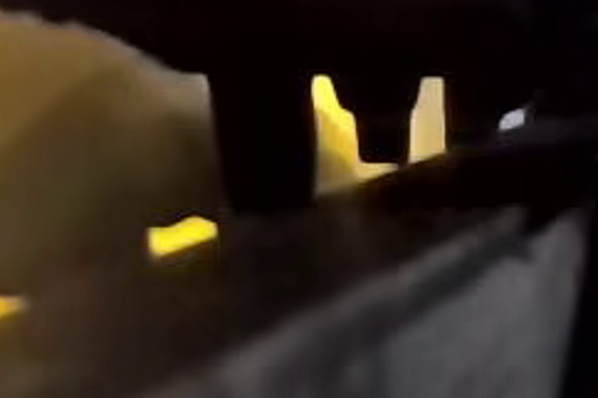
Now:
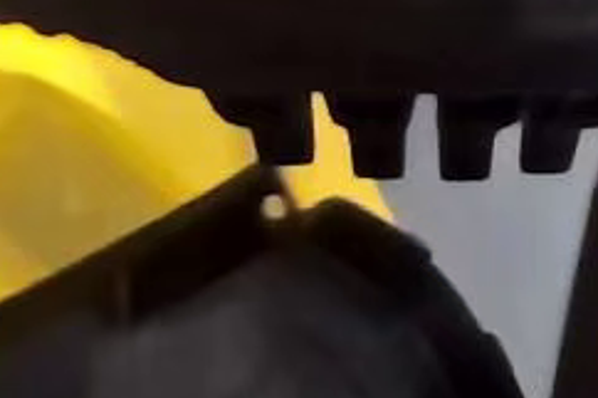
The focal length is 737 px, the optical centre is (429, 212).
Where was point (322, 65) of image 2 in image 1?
on the gripper
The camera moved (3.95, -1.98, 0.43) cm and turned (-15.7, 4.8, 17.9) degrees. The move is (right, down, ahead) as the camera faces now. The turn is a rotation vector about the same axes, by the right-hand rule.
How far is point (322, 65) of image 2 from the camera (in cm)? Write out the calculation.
Match in image 1: it moves with the camera, so can't triangulate
Estimated depth: about 7.0 cm
